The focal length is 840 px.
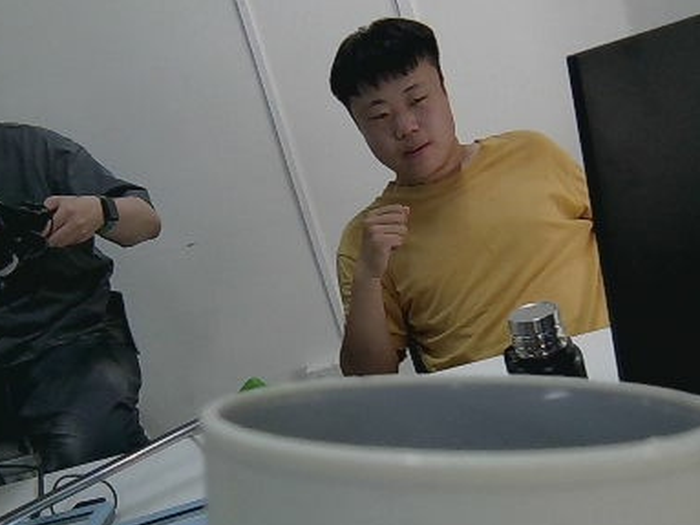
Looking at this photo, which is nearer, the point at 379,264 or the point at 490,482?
the point at 490,482

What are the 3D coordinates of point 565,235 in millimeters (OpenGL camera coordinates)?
(382, 49, -1490)

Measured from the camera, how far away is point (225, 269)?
255.3 centimetres

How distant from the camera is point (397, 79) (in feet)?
4.638

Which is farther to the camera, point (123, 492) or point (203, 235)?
point (203, 235)

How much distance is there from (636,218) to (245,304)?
2.061 metres

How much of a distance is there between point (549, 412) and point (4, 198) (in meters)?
1.783

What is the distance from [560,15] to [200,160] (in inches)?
42.84

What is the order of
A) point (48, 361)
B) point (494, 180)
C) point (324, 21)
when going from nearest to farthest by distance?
point (494, 180) → point (48, 361) → point (324, 21)

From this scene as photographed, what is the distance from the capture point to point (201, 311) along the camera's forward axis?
2.583m

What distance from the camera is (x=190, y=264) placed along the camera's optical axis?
100.39 inches

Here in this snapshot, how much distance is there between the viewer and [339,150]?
2464mm

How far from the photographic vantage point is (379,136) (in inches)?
58.25

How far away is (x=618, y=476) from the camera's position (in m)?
0.100

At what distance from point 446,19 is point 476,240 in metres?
1.093

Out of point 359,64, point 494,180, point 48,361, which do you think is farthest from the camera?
point 48,361

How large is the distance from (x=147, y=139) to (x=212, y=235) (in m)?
0.325

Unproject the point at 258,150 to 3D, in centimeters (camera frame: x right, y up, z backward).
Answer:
(-26.2, 31.9, -247.1)

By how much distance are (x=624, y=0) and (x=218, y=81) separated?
3.746 feet

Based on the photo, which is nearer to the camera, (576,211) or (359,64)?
(359,64)

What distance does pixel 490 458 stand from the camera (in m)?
0.098

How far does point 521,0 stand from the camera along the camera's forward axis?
2.344 meters

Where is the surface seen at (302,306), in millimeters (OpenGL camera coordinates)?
(-144, -134, -2577)
